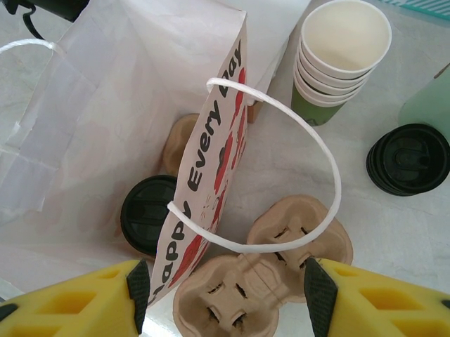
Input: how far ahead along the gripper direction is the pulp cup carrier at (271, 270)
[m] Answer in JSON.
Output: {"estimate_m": 0.157}
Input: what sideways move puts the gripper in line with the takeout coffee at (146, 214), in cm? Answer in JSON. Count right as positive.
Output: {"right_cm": -8.4}
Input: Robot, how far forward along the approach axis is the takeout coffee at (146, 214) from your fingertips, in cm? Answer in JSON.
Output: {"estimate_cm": 18.0}
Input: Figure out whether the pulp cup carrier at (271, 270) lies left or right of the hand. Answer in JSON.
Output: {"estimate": "right"}
